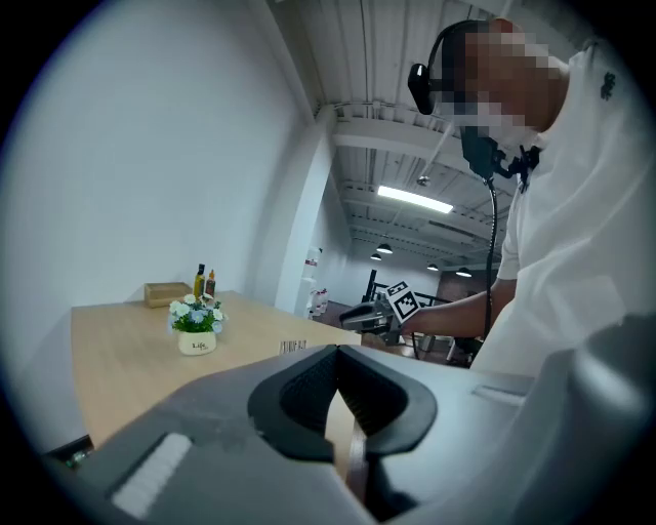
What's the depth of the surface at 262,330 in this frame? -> Roughly 0.669 m.
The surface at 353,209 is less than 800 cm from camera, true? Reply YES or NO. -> YES
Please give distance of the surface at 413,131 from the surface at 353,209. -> 2.610 m or so.
